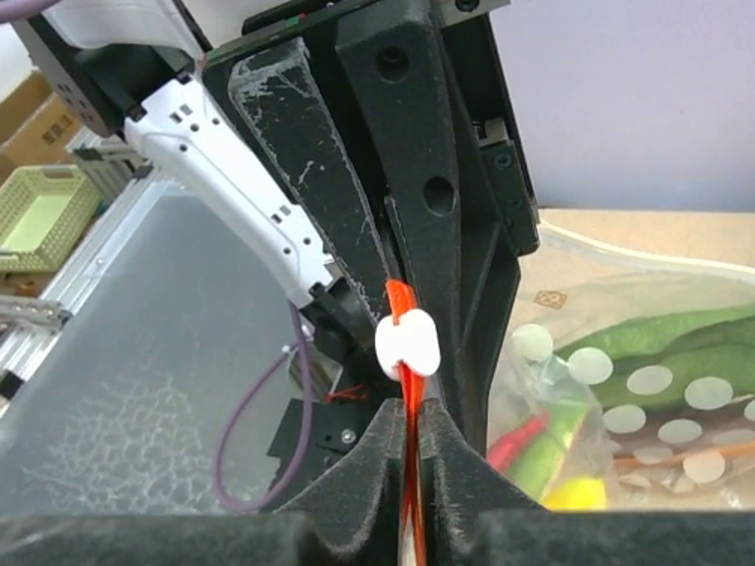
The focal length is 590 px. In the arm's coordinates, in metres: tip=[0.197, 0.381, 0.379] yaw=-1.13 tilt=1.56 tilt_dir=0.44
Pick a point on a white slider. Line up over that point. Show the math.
White slider: at (409, 343)
Spot straight below the gripper: (412, 406)
Error right in the picture ≈ 0.003 m
Error up in the picture ≈ 0.009 m
Picture right, in the arm's axes = (cos(yaw), sin(yaw)) = (cos(-1.13), sin(-1.13)) = (0.427, -0.904)
Picture up, in the arm's axes = (-sin(yaw), cos(yaw)) = (0.904, 0.427)
Move = error right × picture right + error up × picture up = 0.003 × (0.427, -0.904) + 0.009 × (0.904, 0.427) = (0.009, 0.001) m
New position = tip + move = (0.197, 0.381) + (0.009, 0.001) = (0.206, 0.382) m
Length of the move = √(0.009² + 0.001²) = 0.009 m
Lined up already (within 0.02 m)? 0.009 < 0.02, so yes
